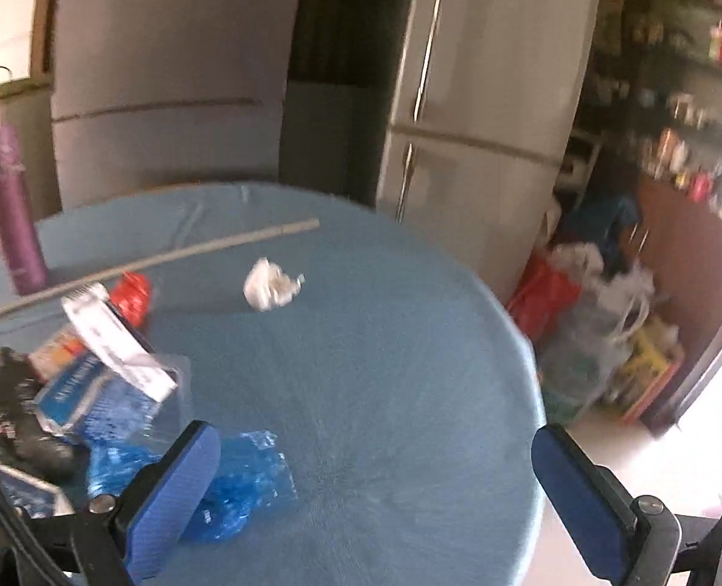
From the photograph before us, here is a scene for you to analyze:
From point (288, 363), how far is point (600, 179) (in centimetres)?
147.2

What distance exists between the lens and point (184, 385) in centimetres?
29.3

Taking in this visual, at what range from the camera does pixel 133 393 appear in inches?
9.47

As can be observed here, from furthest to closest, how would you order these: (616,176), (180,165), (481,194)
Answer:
(616,176) → (481,194) → (180,165)

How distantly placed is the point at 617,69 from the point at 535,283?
1.01 metres

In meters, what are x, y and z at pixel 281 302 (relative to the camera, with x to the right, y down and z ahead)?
(-0.085, 0.010, 0.395)

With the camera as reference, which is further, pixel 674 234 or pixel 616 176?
pixel 616 176

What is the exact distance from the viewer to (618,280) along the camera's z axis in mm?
1068

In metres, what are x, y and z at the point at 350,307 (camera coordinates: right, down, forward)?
(-0.012, 0.016, 0.416)

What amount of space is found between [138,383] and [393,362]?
22.8cm

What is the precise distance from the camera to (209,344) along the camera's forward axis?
33.8 centimetres

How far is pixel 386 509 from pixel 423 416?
3.68 inches

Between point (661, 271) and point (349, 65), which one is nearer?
point (661, 271)

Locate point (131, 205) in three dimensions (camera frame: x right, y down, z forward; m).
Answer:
(-0.413, -0.164, 0.575)

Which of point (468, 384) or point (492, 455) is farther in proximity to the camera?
point (468, 384)

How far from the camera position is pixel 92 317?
0.25 metres

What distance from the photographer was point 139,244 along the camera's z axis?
472 mm

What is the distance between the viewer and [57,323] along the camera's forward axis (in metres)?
0.32

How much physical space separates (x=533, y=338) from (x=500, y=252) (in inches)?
11.74

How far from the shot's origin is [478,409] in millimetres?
312

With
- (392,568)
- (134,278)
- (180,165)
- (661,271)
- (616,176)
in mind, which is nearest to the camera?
(392,568)

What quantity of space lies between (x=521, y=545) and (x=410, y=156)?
0.78 meters

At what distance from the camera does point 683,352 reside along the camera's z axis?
2.925ft
